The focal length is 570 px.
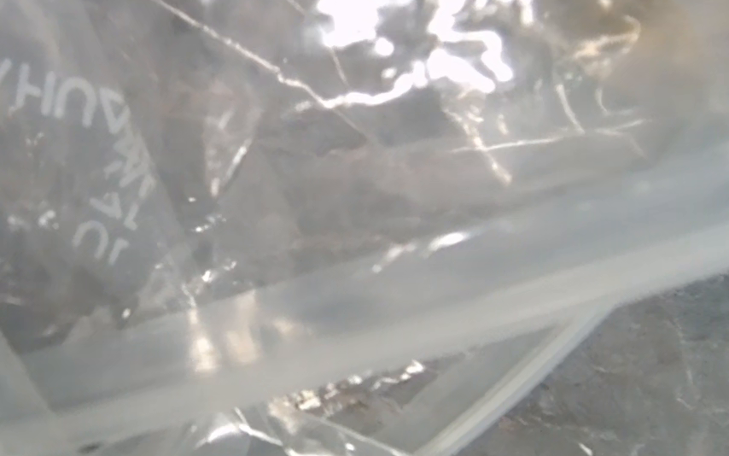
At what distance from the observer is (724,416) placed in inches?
10.06

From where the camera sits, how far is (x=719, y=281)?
10.65 inches

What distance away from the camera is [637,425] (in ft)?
0.721

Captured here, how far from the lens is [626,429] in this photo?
0.215 meters

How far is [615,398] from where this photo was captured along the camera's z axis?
0.705 feet

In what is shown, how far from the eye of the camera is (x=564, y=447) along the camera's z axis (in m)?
0.195
